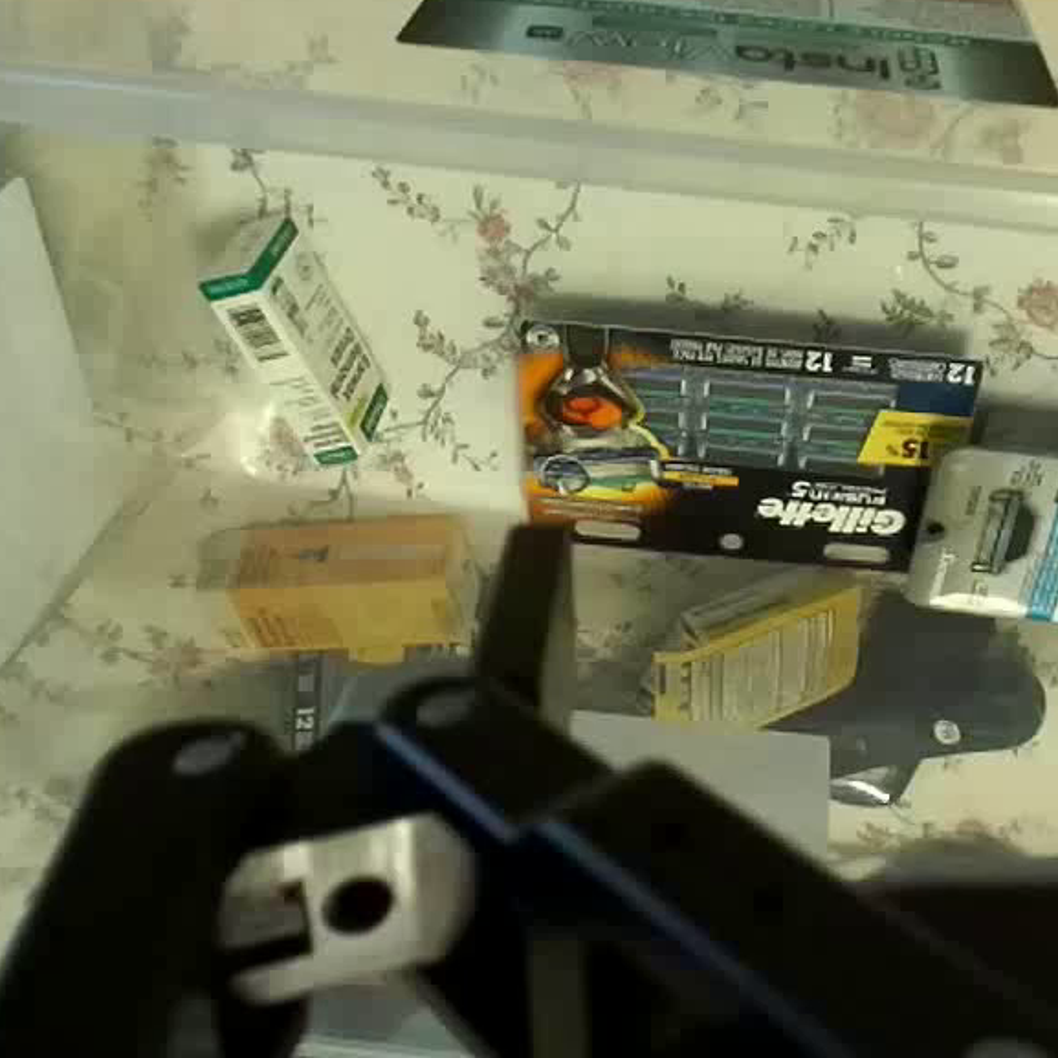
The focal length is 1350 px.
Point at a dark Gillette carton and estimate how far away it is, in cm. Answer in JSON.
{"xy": [717, 446], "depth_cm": 59.4}
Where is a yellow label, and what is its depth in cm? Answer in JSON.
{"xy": [912, 437], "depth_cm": 58.4}
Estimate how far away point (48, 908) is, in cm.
9.1
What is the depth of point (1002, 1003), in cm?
7.4
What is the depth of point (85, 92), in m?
0.250
